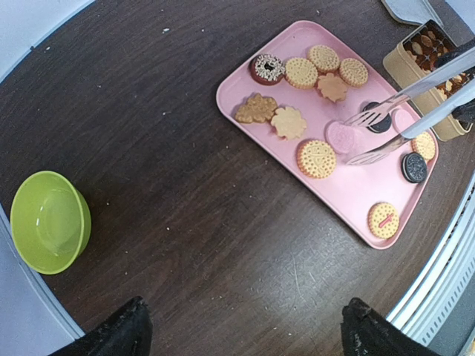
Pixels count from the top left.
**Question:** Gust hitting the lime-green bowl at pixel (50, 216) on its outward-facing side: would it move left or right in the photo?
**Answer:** Right

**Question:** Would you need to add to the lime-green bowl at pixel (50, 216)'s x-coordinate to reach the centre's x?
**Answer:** Yes

